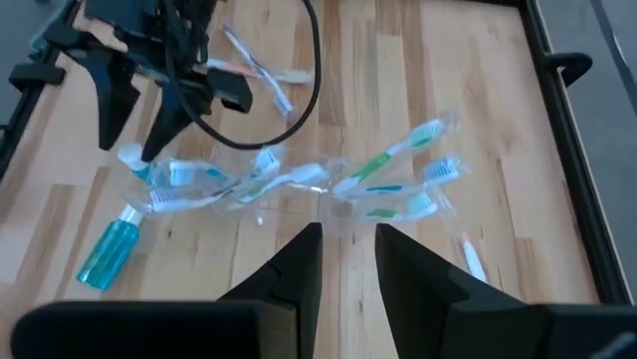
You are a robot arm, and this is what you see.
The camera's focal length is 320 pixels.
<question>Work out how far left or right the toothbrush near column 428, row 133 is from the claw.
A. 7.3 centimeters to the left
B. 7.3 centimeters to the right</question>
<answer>B</answer>
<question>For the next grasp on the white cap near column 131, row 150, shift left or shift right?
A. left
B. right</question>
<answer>A</answer>
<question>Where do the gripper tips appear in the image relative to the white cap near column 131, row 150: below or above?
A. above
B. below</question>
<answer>B</answer>
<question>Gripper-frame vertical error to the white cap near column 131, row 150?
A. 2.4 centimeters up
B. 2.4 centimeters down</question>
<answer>B</answer>
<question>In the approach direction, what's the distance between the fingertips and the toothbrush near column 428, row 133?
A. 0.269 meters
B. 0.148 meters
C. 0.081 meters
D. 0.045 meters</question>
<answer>B</answer>
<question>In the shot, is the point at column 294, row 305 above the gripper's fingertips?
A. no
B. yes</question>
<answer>A</answer>
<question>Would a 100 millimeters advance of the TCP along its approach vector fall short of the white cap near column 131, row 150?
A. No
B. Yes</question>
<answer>B</answer>
